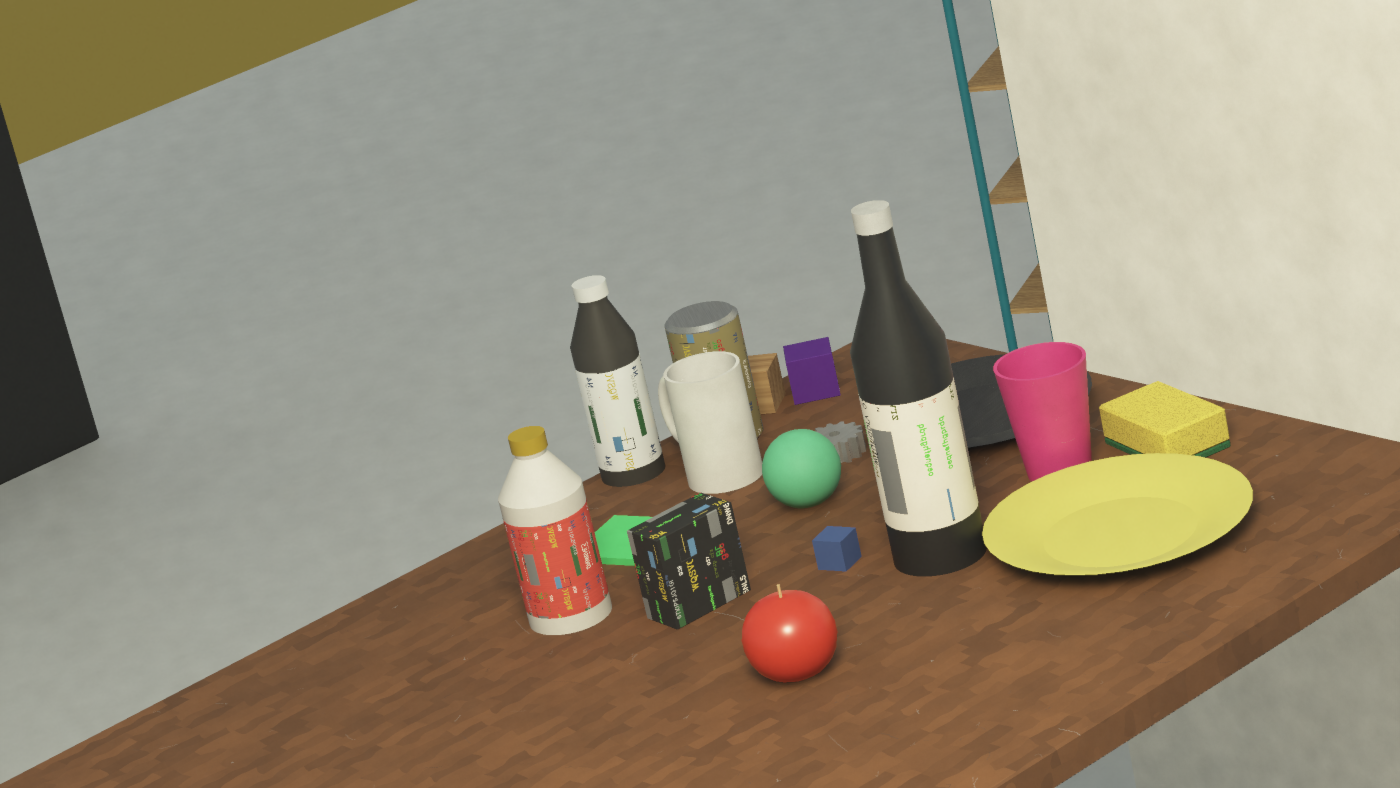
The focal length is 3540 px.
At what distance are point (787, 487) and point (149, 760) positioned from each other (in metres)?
0.571

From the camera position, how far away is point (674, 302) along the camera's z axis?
230.18 inches

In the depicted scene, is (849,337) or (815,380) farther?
(849,337)

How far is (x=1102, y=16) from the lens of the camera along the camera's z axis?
128.04 inches

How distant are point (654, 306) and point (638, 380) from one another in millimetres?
2772

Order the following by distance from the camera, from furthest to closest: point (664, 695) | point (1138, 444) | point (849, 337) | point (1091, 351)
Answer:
1. point (849, 337)
2. point (1091, 351)
3. point (1138, 444)
4. point (664, 695)

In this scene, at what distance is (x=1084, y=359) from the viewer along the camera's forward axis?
289.0 centimetres

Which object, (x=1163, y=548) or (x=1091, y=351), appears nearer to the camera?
(x=1163, y=548)

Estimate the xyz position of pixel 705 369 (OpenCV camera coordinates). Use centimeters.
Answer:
(0.5, -2.1, 307.3)

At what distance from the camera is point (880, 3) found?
7211mm

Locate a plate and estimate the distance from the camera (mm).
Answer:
(1117,514), 2832 mm

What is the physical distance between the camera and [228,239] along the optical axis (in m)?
6.666

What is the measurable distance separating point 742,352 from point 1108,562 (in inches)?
18.96

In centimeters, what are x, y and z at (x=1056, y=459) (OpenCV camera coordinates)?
(29.3, 5.4, 290.6)

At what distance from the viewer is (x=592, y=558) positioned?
284.5 centimetres

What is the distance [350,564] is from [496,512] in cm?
22.9

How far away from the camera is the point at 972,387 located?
3.136m

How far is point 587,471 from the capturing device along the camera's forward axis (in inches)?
207.02
